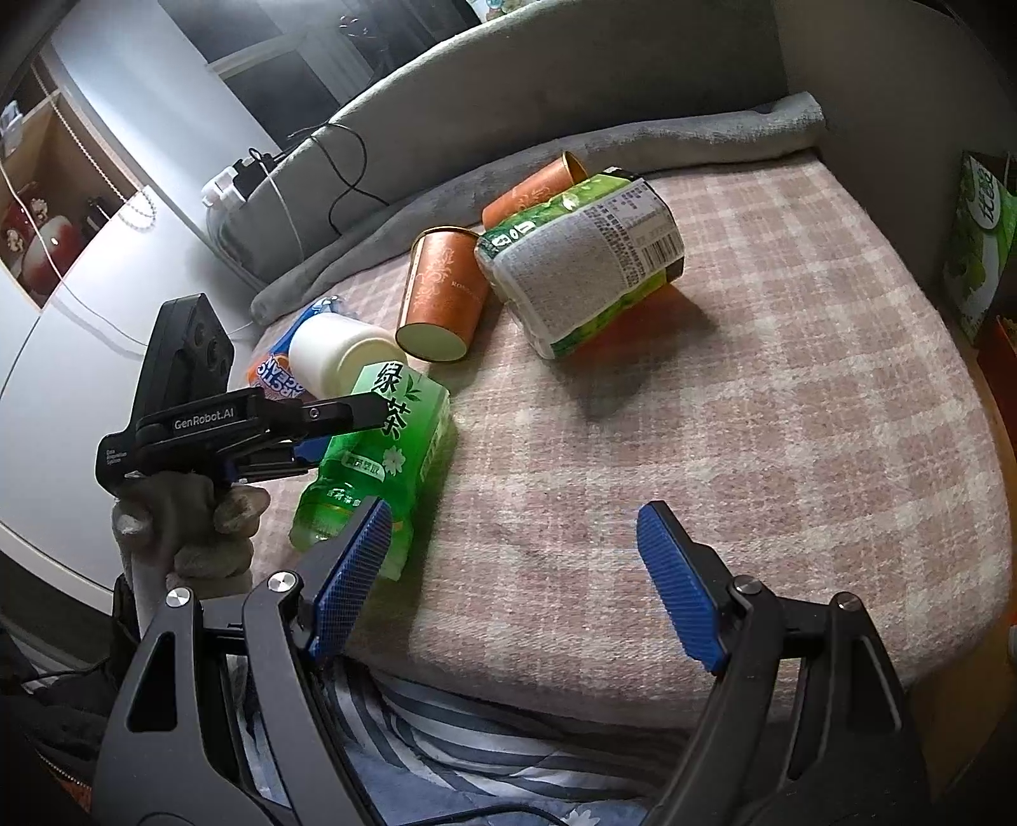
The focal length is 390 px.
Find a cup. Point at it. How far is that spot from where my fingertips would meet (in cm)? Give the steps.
Where the fingertips would meet: pixel (514, 509), depth ~ 12.9 cm
Cup: pixel (446, 285), depth ~ 25.6 cm
Ahead = object depth - fingertip depth = 25.6 - 12.9 = 12.7 cm
Right of the fingertips ~ -4.5 cm
Down from the fingertips ~ -11.5 cm
Straight-line distance = sqrt(ahead**2 + right**2 + down**2) = sqrt(12.7**2 + (-4.5)**2 + (-11.5)**2) = 17.7 cm
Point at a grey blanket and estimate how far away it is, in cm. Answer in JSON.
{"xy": [775, 130], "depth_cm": 21.5}
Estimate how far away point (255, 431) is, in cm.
14.5
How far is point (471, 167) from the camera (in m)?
0.387
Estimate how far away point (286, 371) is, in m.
0.334
